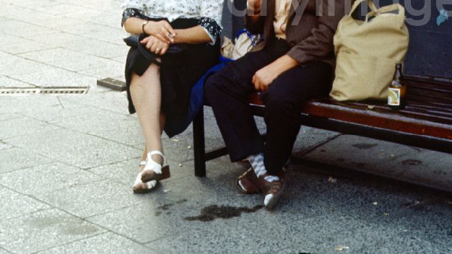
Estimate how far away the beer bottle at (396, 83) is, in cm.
469.9
